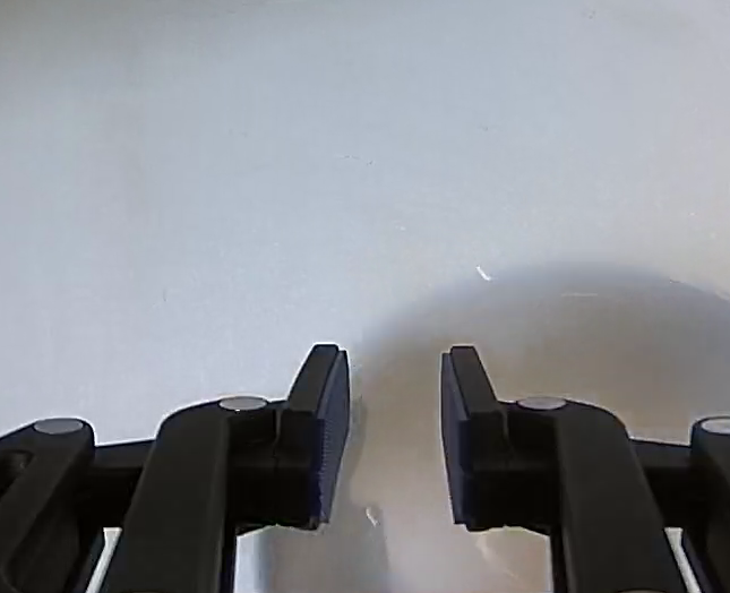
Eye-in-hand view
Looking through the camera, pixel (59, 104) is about 39.3 cm away.
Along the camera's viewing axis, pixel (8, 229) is 34.9 cm out.
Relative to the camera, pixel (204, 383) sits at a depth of 30.4 cm.
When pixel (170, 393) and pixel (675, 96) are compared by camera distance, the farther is pixel (675, 96).
